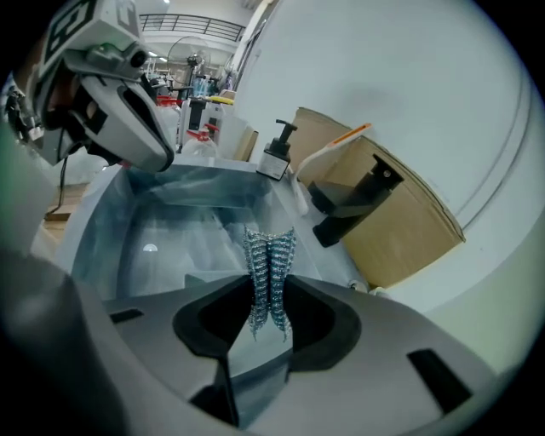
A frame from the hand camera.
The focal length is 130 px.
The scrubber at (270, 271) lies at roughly 100mm from the camera.
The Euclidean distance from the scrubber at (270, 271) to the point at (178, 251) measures 238mm.
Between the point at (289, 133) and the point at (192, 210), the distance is 312mm.
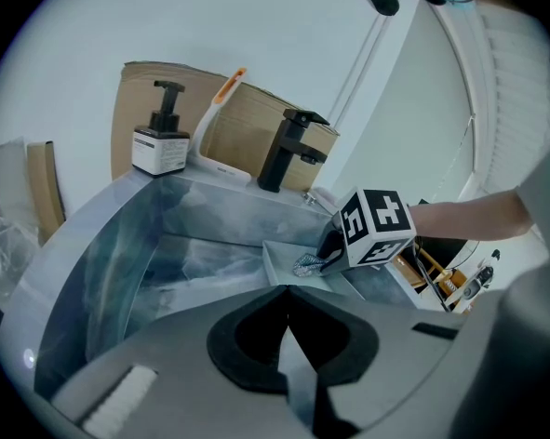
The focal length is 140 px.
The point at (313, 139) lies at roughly 345mm from the camera.
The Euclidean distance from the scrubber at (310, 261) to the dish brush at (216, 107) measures 363mm.
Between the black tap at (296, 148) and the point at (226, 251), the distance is 243mm.
